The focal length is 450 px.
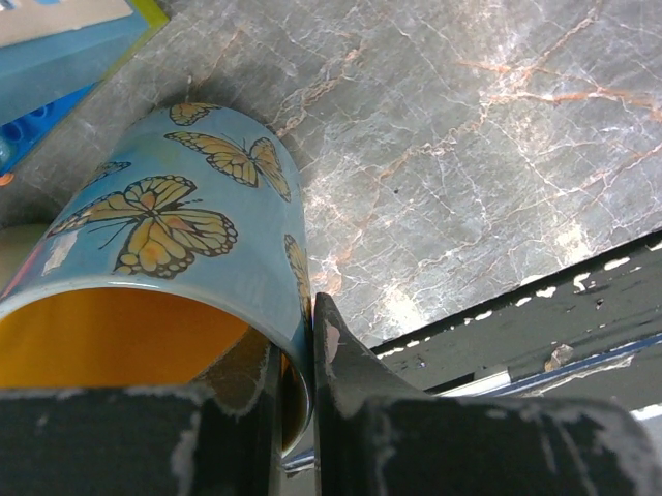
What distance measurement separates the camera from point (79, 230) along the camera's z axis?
0.339 ft

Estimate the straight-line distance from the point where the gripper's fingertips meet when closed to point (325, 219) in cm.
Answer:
7.3

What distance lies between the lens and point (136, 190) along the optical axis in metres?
0.116

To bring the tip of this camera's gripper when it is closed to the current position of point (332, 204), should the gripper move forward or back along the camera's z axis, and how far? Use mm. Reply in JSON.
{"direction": "forward", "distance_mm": 60}

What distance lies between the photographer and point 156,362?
0.154 meters

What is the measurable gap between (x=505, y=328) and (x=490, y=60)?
0.463ft

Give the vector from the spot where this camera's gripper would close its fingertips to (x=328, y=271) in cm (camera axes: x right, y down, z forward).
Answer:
(0.9, -0.7, 8.0)

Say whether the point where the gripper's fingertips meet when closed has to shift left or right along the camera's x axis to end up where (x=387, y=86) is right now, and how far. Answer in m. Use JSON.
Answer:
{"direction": "right", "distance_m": 0.033}

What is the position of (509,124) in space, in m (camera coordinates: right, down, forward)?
(0.073, -0.051, 0.188)

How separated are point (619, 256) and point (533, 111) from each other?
92mm

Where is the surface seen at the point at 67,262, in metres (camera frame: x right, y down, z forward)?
(-0.057, 0.003, 0.093)

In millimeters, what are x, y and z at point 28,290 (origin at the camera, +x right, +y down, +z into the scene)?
(-63, 9, 89)

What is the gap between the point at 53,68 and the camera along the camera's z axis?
4.15 inches

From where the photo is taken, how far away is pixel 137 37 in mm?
149

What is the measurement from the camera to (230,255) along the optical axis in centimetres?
10.6

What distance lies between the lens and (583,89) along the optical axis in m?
0.181

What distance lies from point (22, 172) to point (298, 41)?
14.2 centimetres

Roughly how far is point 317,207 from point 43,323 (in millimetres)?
120

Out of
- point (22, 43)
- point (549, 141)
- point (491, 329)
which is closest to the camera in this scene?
point (22, 43)

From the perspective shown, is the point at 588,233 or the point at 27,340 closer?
the point at 27,340

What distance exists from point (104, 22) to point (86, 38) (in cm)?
1.5

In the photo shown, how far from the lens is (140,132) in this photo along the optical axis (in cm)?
15.4

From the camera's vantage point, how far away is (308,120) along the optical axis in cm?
18.8

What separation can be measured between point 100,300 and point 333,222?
107mm

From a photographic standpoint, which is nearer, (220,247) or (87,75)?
(220,247)

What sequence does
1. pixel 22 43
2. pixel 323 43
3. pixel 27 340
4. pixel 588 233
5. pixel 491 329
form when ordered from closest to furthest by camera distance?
1. pixel 22 43
2. pixel 27 340
3. pixel 323 43
4. pixel 588 233
5. pixel 491 329
